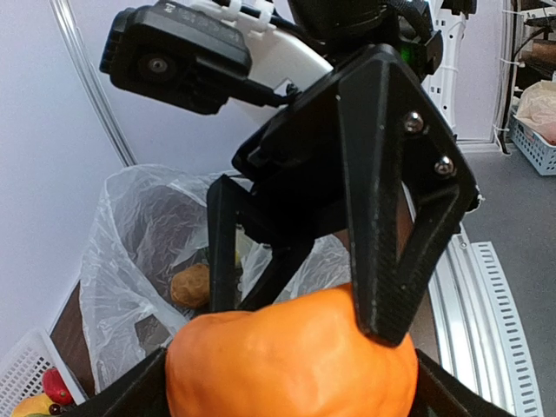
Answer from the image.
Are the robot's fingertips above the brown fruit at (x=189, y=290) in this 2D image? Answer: no
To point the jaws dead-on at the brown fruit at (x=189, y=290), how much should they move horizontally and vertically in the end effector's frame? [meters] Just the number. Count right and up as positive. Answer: [-0.146, -0.181]
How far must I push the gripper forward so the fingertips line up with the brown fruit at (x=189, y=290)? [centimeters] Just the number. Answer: 26.4
